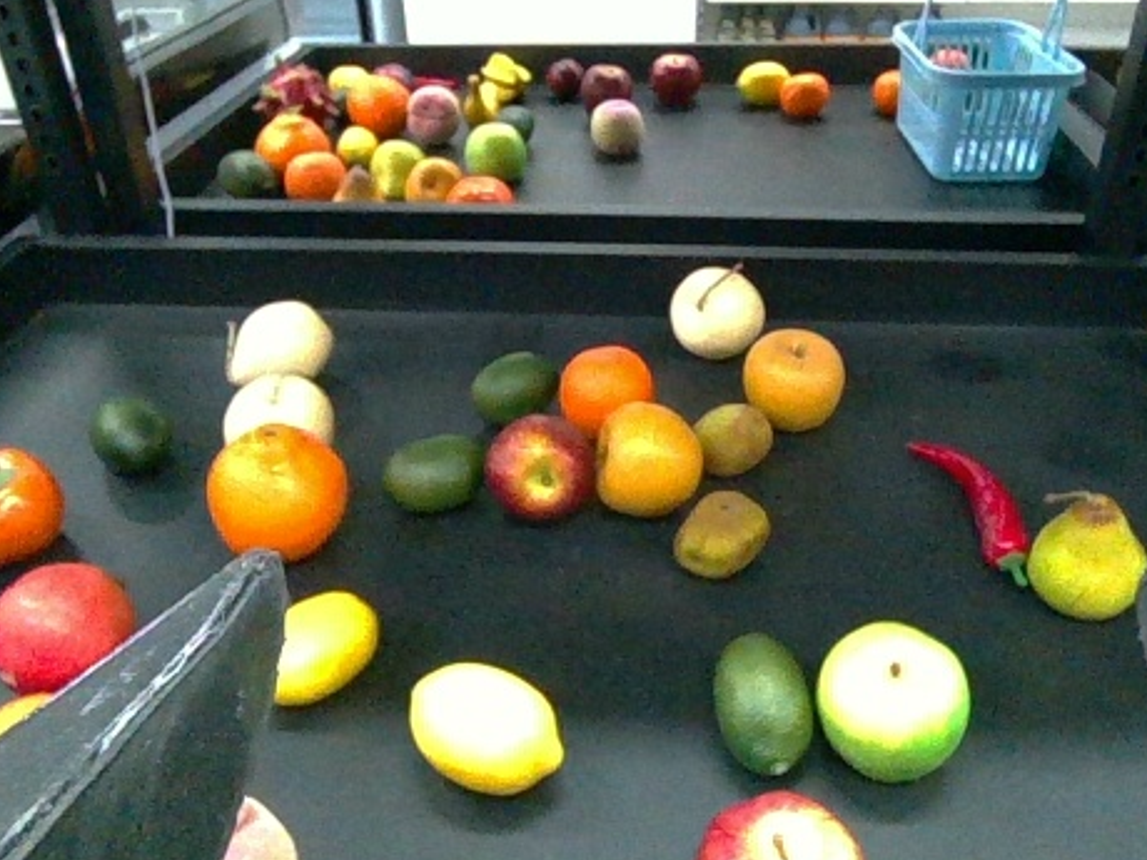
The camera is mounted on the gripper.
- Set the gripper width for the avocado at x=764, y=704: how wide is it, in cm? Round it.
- Roughly 6 cm.
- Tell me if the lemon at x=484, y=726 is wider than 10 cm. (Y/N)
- N.
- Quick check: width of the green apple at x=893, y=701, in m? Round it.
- Roughly 0.08 m.
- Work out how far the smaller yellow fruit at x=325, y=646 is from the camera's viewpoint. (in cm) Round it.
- Roughly 60 cm.
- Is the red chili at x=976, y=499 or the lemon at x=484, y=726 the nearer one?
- The lemon.
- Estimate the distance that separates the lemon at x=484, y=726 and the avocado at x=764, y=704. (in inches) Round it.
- Roughly 6 in.
